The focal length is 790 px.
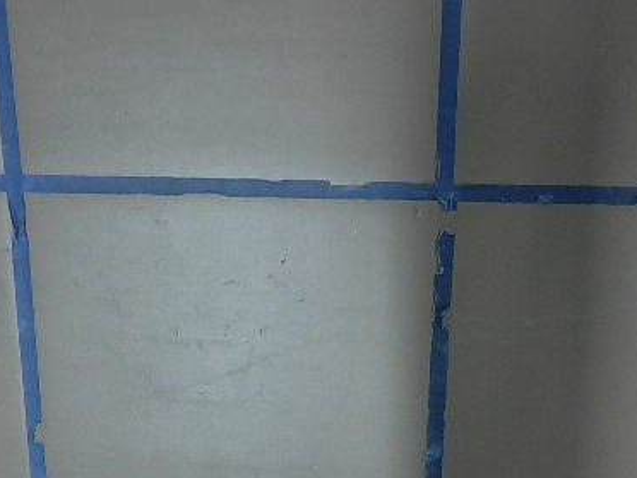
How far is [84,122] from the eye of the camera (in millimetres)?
431

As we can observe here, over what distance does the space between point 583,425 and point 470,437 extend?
6.4 centimetres

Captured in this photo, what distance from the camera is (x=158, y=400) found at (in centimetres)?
46.8

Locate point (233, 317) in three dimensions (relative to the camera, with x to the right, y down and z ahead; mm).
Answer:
(-48, 45, 452)

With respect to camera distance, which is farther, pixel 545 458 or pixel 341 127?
pixel 545 458

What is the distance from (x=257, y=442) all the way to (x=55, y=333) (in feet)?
0.440

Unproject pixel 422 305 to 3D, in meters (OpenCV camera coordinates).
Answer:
(0.058, 0.037, 0.443)

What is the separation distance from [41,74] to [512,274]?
0.277m

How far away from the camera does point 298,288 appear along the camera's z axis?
445 millimetres

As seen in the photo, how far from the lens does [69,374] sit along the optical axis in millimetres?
468

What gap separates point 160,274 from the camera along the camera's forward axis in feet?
1.473

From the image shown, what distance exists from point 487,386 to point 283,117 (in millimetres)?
190

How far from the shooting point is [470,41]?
0.406 m

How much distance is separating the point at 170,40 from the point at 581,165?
0.741 feet

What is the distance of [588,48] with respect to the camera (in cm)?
40.3

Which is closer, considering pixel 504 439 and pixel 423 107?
pixel 423 107

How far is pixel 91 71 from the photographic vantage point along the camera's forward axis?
42.4 centimetres

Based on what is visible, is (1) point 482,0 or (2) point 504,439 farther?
(2) point 504,439

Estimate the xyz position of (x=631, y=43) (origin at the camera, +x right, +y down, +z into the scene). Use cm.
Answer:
(15.8, -9.9, 40.1)

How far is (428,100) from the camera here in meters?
0.415

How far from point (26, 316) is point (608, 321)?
33.0 centimetres
